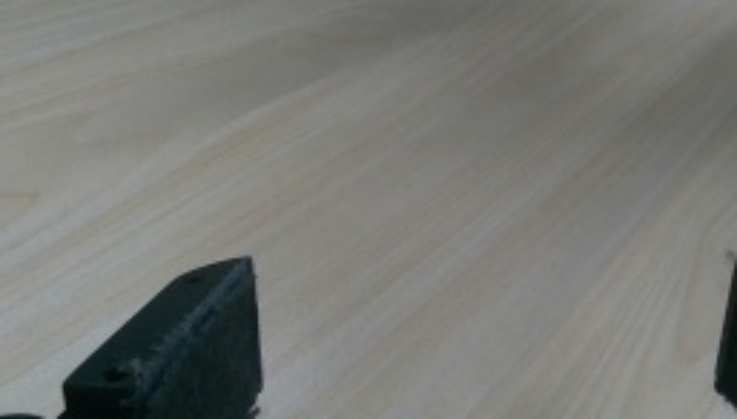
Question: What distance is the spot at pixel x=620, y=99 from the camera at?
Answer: 10.4 inches.

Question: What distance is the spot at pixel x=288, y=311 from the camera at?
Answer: 6.8 inches.

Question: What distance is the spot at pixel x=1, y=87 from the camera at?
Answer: 8.5 inches.

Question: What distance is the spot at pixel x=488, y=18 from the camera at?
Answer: 11.5 inches.

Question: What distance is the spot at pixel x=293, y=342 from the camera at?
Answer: 6.5 inches.

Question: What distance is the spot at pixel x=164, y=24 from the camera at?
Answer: 9.9 inches.

